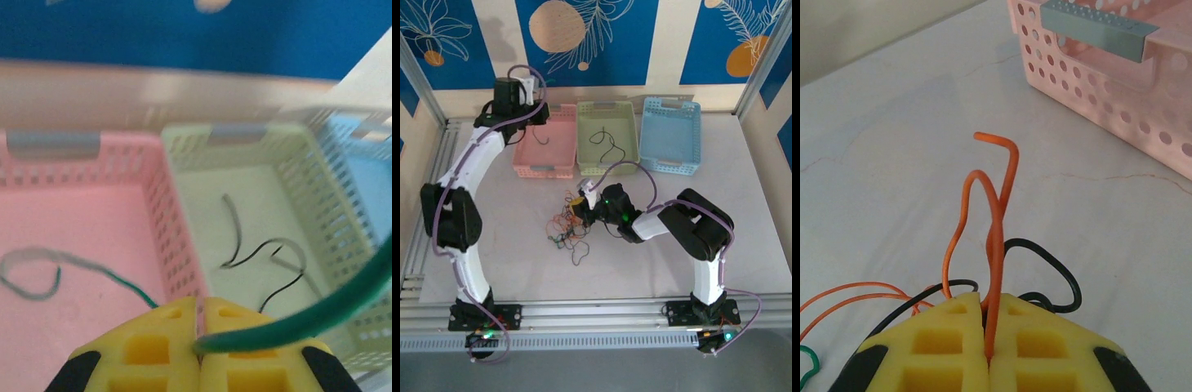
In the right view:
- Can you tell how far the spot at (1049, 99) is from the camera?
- I'd say 11 in.
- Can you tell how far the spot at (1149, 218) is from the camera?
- I'd say 7 in.
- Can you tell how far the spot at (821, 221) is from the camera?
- I'd say 9 in.
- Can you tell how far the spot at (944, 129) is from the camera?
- I'd say 11 in.
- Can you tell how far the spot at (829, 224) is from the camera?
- I'd say 9 in.
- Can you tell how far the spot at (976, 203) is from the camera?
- I'd say 8 in.
